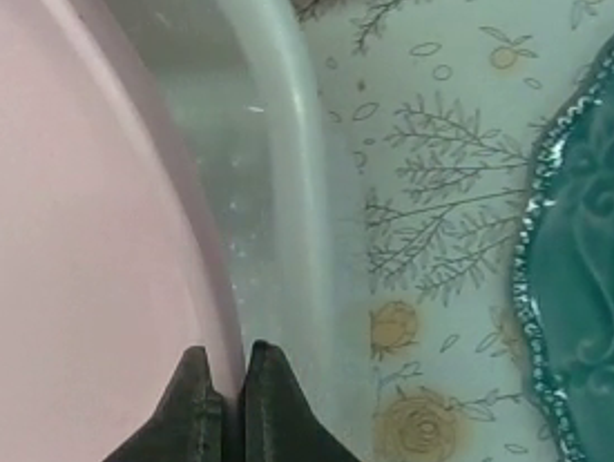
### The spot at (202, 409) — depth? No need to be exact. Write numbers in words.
eleven centimetres

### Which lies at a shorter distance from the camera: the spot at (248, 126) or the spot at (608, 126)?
the spot at (608, 126)

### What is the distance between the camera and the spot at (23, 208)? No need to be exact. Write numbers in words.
fifteen centimetres

